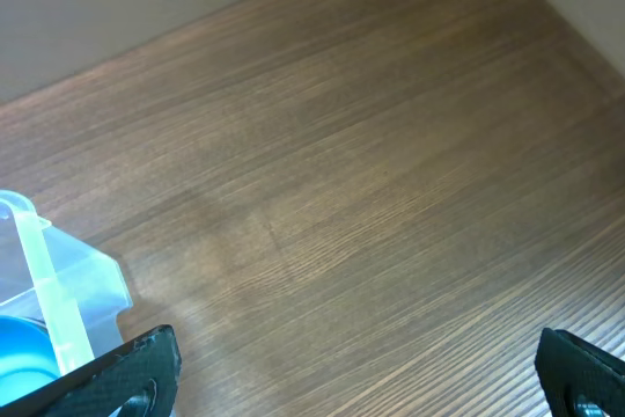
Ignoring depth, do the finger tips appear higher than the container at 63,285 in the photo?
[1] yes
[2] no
2
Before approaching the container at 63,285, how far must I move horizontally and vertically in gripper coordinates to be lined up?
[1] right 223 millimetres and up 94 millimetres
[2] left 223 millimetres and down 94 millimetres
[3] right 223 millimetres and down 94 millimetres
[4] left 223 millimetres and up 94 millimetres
2
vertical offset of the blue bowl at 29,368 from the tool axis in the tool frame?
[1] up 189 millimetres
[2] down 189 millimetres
2
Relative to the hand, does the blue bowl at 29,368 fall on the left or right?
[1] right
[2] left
2
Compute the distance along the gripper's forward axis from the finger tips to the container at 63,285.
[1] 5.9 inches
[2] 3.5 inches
1
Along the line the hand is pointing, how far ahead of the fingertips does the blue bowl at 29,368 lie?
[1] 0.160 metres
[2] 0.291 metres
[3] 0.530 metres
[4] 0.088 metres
1
